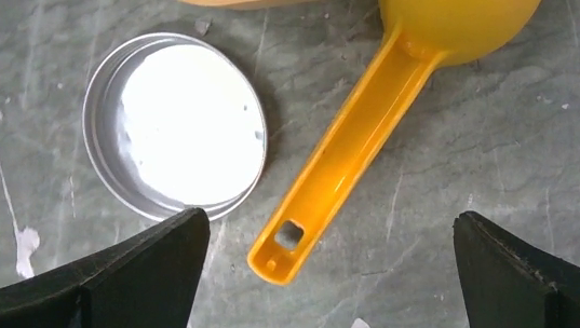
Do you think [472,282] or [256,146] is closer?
[472,282]

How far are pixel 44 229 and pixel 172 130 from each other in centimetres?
9.1

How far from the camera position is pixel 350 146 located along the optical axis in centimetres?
18.7

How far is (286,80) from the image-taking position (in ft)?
0.684

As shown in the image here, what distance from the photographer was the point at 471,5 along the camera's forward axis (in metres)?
0.149

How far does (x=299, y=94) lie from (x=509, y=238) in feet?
0.403

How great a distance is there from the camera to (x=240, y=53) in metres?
0.210

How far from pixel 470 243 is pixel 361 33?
108mm

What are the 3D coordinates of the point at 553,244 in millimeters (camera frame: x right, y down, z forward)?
(119, 37, 199)

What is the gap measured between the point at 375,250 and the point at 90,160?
0.474 ft

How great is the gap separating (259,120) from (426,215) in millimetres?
87

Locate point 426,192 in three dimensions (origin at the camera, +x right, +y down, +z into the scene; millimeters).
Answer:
(62, 13, 207)

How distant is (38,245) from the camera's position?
0.258m

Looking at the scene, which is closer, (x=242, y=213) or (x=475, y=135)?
(x=475, y=135)

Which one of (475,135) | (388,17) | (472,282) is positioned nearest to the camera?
(472,282)

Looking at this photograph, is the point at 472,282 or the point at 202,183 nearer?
the point at 472,282

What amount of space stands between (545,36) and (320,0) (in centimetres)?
9.5

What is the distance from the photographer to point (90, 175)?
0.794 feet

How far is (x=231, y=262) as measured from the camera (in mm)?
237

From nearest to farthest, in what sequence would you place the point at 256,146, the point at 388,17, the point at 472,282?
the point at 472,282, the point at 388,17, the point at 256,146

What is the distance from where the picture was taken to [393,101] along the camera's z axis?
181 millimetres

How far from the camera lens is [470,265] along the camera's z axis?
0.125 metres

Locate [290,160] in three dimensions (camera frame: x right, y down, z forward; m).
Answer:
(0.001, -0.002, 0.217)
